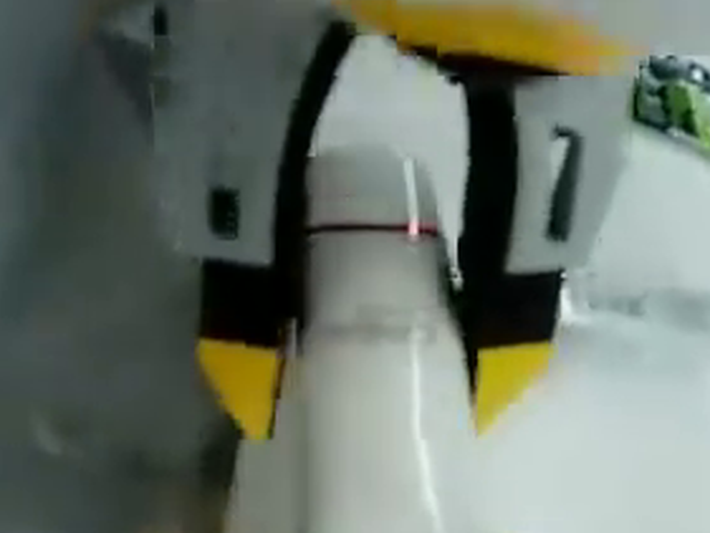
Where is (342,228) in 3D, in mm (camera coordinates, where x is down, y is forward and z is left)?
(-10, 140, 3)

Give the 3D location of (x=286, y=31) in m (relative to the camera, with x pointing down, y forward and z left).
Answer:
(-0.040, 0.084, 0.012)

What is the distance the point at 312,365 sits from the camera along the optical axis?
0.125 m

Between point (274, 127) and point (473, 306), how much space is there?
0.209 feet

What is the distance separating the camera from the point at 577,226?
4.33 inches

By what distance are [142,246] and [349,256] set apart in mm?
119

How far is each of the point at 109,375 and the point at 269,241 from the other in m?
0.117

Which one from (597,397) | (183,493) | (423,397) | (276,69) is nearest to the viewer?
(276,69)

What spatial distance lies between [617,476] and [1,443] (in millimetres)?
241

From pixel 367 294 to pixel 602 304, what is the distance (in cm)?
9.9

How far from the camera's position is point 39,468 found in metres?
0.163

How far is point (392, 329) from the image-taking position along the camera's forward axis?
0.411 feet

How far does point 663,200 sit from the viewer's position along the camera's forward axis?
0.242m

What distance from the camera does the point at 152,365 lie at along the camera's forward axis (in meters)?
0.188

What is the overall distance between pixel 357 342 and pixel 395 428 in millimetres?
22

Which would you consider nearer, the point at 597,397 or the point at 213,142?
the point at 213,142

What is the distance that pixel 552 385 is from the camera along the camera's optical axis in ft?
0.620

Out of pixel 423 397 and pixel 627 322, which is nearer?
pixel 423 397

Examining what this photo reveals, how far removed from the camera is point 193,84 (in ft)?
0.294

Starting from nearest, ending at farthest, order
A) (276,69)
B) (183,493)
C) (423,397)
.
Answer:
(276,69)
(423,397)
(183,493)

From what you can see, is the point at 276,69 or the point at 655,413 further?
the point at 655,413

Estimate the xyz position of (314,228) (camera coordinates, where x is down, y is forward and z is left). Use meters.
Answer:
(-0.010, 0.143, 0.011)

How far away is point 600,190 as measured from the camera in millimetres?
106
